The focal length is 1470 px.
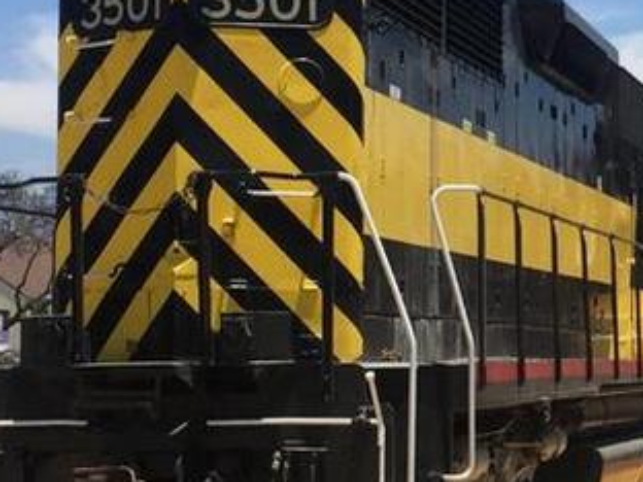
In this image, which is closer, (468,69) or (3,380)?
(3,380)

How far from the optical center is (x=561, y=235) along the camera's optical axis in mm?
10760

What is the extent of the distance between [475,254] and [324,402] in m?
2.57

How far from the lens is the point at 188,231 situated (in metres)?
7.56

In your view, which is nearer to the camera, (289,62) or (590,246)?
(289,62)

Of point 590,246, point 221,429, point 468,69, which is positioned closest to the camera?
point 221,429

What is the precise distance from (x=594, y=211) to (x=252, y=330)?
568 cm

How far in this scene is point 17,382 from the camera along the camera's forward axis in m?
7.43

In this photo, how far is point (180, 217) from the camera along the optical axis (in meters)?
7.56

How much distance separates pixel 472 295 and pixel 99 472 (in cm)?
317

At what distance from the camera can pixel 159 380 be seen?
7052 mm

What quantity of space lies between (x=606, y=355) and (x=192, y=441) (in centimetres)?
502

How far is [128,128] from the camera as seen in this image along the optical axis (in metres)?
7.84

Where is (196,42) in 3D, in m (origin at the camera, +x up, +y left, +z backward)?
(1.04, 0.65, -7.73)

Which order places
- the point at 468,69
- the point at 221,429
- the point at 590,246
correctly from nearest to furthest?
the point at 221,429 → the point at 468,69 → the point at 590,246

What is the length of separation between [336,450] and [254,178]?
152 centimetres

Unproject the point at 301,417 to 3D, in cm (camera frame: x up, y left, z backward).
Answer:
(-83, 9, -694)

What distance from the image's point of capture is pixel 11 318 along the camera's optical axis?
26.4 ft

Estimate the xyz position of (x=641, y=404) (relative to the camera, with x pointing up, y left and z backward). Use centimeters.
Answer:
(-140, -274, -1247)

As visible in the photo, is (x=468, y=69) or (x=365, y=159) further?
(x=468, y=69)

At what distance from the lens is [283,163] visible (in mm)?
7676

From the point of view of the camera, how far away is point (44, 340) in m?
7.66

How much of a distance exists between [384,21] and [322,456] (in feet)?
8.58
